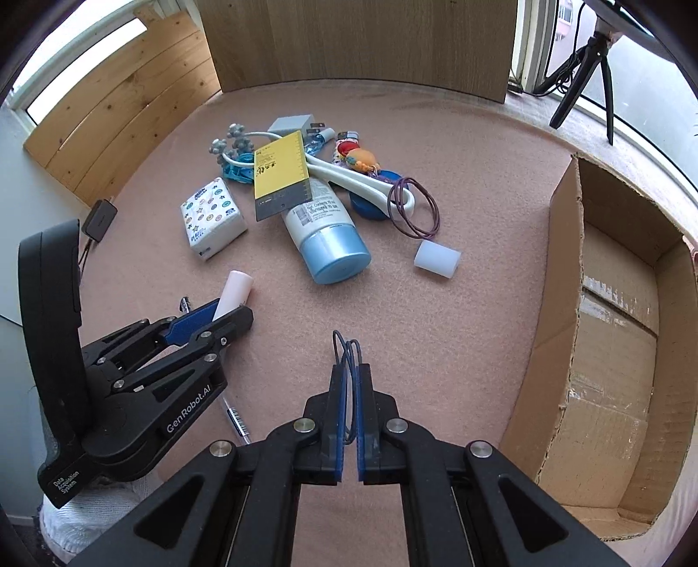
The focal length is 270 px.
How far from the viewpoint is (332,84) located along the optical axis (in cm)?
32.1

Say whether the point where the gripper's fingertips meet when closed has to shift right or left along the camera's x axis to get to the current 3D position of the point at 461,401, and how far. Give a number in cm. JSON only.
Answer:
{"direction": "right", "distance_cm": 7.0}

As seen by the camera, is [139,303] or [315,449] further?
[139,303]

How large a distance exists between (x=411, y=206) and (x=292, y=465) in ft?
0.57

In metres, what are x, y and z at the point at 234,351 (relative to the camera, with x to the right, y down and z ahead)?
(-0.087, 0.037, 0.189)

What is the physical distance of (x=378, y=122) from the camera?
260 millimetres

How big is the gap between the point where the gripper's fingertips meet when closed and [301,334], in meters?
0.07

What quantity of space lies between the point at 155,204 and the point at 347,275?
0.31m

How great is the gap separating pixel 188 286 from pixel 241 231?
0.239 feet

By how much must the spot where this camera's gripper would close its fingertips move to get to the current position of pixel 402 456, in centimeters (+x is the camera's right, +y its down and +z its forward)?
(1.4, 0.9, -6.0)

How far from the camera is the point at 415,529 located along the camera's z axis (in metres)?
0.04

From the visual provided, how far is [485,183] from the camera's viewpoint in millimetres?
208

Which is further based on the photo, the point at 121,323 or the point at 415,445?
the point at 121,323

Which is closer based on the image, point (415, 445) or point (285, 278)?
point (415, 445)

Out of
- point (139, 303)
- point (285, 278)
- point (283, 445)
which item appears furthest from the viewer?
point (139, 303)

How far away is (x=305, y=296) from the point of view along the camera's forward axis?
0.642 ft

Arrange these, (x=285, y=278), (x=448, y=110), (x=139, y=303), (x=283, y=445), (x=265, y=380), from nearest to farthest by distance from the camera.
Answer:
(x=283, y=445) → (x=265, y=380) → (x=285, y=278) → (x=139, y=303) → (x=448, y=110)

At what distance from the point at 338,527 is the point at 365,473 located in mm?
124

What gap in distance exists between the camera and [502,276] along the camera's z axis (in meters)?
0.18

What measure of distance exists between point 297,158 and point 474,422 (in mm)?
243

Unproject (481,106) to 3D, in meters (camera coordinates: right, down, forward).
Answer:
(0.177, -0.266, 0.259)

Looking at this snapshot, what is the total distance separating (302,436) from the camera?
0.239 ft

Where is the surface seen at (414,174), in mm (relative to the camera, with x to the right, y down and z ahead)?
(59, -117, 222)

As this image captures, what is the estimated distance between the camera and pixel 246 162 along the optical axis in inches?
9.61

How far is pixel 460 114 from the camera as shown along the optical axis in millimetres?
250

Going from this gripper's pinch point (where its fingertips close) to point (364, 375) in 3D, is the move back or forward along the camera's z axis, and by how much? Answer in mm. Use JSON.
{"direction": "back", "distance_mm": 22}

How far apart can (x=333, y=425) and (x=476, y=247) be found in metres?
0.17
